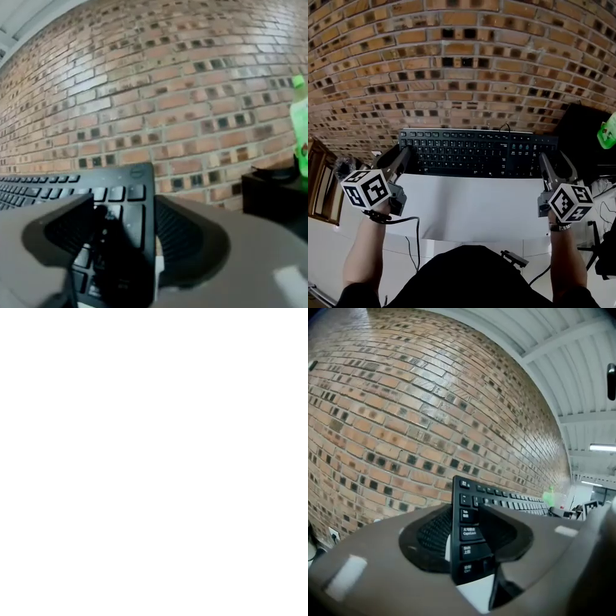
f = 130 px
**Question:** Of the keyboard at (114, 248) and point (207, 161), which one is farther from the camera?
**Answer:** point (207, 161)

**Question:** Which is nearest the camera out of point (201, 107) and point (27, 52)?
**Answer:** point (201, 107)

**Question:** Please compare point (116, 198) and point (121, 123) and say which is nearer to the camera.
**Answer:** point (116, 198)

